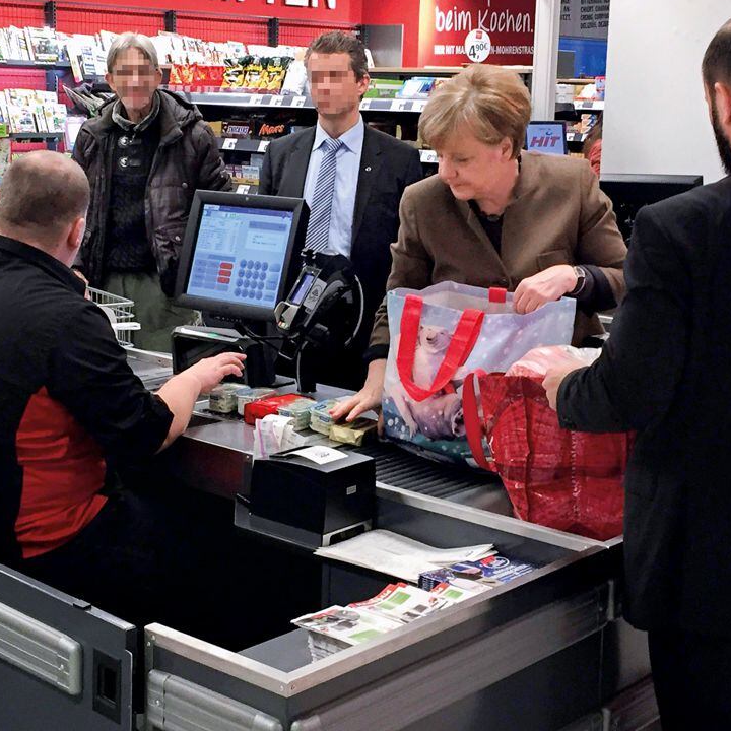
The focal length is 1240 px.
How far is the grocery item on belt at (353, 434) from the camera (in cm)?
253.7
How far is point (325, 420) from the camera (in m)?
2.586
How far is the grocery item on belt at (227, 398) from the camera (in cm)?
282.4
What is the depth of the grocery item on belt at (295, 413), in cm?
260.4
